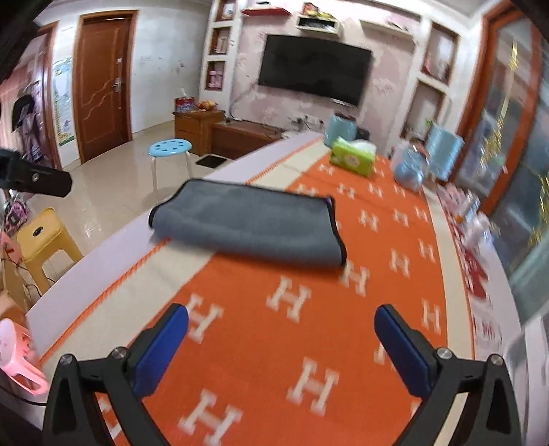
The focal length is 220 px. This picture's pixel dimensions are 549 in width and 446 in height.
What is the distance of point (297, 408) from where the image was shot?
0.16 metres

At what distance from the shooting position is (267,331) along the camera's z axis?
0.752 ft

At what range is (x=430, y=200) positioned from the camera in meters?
0.63

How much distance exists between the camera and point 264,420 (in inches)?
5.79

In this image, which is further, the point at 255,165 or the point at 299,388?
the point at 255,165

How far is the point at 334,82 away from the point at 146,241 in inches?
86.60

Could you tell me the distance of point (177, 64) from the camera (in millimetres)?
2756

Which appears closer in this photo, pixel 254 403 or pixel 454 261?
pixel 254 403

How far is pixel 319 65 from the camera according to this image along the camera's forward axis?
5.778ft

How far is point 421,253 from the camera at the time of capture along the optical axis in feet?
1.28

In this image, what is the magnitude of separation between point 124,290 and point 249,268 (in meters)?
0.18

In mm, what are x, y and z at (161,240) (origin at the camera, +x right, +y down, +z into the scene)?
(-173, 25, 309)

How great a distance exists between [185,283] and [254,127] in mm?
2325

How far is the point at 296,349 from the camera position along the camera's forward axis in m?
0.21

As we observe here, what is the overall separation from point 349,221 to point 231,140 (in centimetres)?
215.8

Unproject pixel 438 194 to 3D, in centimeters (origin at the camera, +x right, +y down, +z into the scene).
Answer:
(65.2, -12.6, 70.4)

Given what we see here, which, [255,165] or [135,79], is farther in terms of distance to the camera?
[135,79]

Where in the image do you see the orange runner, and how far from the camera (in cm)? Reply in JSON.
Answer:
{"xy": [316, 335], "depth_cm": 23.2}
